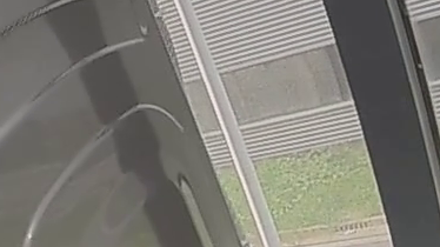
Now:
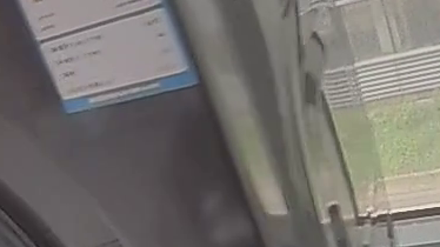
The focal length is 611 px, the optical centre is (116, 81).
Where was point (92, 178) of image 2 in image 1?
out of view
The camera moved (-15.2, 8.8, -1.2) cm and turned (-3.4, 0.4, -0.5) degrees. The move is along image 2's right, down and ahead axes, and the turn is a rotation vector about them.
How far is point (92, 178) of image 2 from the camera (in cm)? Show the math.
Match in image 1: out of view, so can't triangulate
Depth ≈ 30.4 cm
